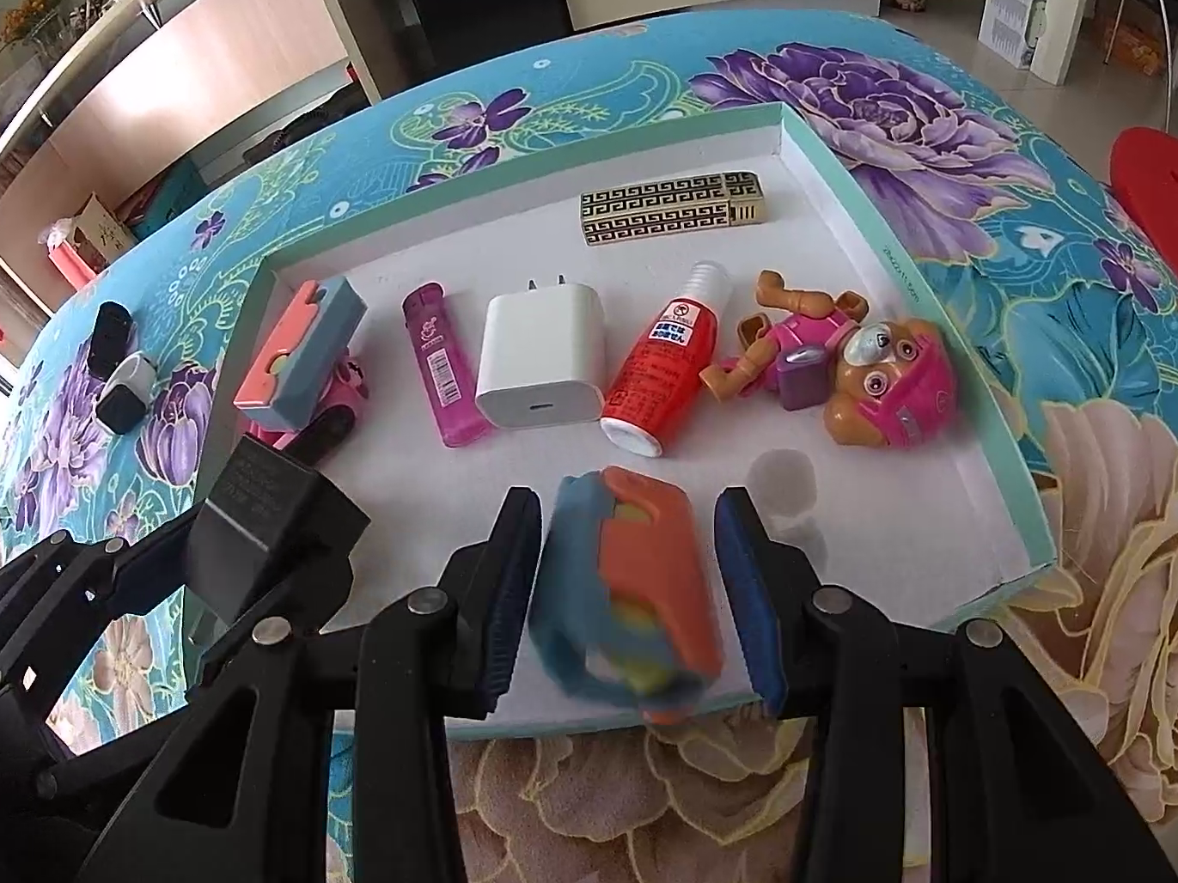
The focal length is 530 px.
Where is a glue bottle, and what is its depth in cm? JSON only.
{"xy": [656, 386], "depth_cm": 16.4}
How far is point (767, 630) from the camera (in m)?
0.075
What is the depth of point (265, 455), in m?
0.120
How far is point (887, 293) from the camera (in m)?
0.182
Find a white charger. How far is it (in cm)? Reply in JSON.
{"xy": [540, 371], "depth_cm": 16.6}
